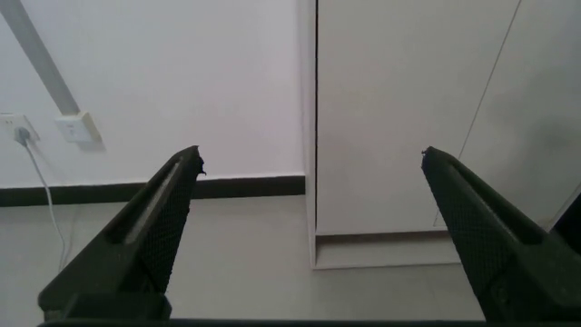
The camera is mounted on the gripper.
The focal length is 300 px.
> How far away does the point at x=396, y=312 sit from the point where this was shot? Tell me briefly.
Around 56.0 centimeters.
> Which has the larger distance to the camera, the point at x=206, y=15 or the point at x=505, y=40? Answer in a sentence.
The point at x=206, y=15 is further.
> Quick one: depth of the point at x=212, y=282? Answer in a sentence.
It's about 61.9 centimeters away.
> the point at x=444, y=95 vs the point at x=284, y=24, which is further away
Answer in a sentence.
My answer is the point at x=284, y=24.
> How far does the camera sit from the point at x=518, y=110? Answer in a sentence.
The point at x=518, y=110 sits about 38.8 centimeters away.
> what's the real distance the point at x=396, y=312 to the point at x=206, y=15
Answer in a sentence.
They're about 66.0 centimeters apart.
